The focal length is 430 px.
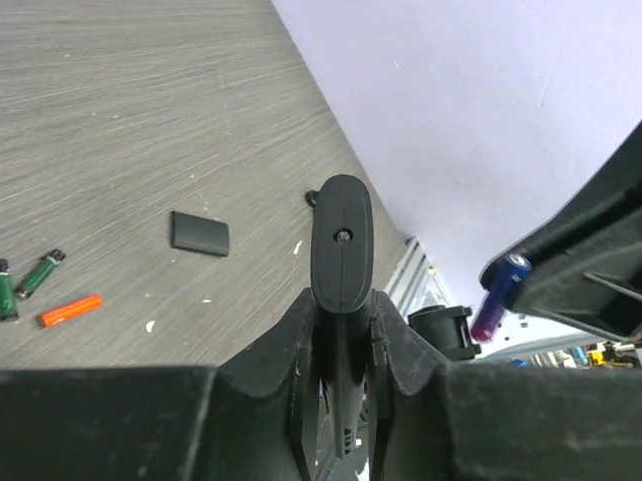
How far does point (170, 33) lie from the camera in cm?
52.4

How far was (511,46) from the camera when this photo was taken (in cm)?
64.6

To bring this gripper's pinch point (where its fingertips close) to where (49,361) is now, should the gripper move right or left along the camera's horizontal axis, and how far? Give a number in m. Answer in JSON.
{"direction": "left", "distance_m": 0.200}

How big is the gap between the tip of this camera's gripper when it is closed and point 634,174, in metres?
0.147

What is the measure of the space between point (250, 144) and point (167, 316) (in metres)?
0.261

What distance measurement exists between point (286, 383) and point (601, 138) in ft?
2.481

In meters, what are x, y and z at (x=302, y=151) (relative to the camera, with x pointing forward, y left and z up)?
(0.660, 0.027, 0.134)

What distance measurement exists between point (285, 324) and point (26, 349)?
28.8cm

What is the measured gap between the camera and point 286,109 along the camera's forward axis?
66.3 cm

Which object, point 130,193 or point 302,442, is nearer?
point 302,442

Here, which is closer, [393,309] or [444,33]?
[393,309]

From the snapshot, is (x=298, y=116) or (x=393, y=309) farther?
(x=298, y=116)

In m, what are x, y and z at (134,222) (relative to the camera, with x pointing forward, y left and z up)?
(0.407, 0.170, 0.016)

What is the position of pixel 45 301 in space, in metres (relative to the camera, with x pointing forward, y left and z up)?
(0.330, 0.202, -0.045)

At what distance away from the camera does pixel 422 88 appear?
0.722 metres

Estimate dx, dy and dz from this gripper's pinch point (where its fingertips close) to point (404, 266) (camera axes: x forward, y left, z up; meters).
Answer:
(0.642, -0.148, -0.028)

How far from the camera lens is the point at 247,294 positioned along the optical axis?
18.97 inches

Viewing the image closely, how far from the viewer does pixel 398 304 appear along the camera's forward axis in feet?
2.370

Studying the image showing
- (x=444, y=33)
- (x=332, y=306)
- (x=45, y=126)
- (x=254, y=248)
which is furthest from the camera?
(x=444, y=33)

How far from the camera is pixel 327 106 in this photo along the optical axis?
770 millimetres

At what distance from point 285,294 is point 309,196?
0.162m

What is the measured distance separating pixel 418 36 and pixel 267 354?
71.9cm

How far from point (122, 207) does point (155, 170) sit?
5.8cm

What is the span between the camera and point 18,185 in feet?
1.123

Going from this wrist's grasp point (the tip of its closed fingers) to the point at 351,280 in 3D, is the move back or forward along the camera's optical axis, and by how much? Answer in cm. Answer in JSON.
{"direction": "back", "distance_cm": 5.2}

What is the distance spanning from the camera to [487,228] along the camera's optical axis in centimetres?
78.6

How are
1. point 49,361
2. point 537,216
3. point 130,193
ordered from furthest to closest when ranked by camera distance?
point 537,216
point 130,193
point 49,361
